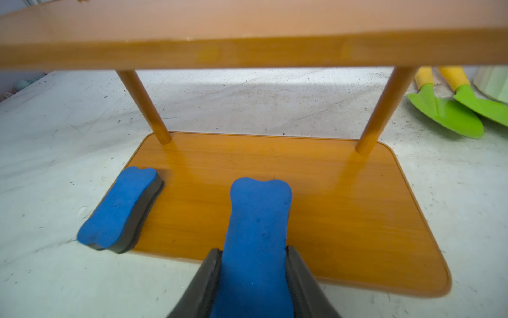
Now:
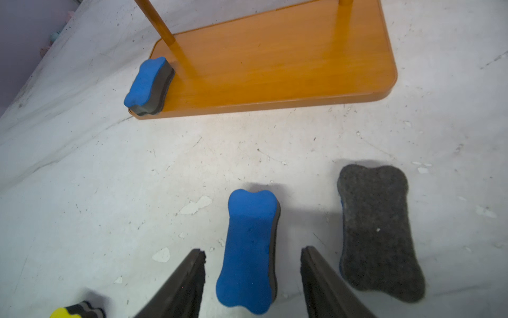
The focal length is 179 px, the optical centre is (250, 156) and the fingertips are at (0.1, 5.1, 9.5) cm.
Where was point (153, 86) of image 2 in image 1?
[131, 216]
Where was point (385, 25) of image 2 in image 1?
[412, 193]
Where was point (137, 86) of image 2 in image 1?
[106, 210]
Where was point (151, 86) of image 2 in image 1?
[128, 215]
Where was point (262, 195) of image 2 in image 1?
out of view
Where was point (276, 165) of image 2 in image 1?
out of view
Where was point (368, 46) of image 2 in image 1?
[400, 216]
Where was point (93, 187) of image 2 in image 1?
out of view
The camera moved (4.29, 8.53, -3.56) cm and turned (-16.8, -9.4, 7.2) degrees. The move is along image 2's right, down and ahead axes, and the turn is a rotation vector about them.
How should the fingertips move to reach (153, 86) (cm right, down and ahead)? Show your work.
Match in image 1: (131, 216)
Lens distortion: small, but non-square pixels can throw off triangulation
Estimated depth: about 20.9 cm
Right of the camera: about -11.4 cm
Down from the camera: about -7.5 cm
Offset = (right, down, depth) - fingertips = (-11.4, -7.5, 20.9) - (0.1, 5.1, 9.5) = (-11.5, -12.6, 11.4) cm
Between the fingers? no
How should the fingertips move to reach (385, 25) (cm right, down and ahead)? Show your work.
Match in image 1: (412, 193)
Lens distortion: small, but non-square pixels can throw off triangulation
Estimated depth: about 17.2 cm
Right of the camera: about 13.0 cm
Down from the camera: about -11.7 cm
Offset = (right, down, depth) - fingertips = (13.0, -11.7, 17.2) - (0.1, 5.1, 9.5) = (12.9, -16.8, 7.7) cm
Between the fingers? no
